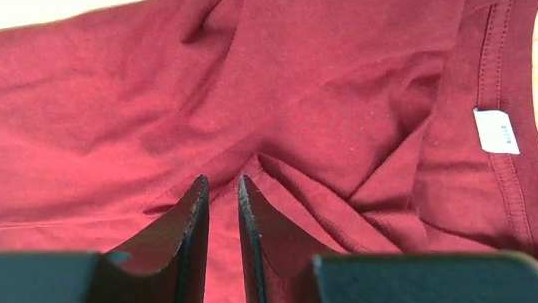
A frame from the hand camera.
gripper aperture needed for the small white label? 0.017 metres
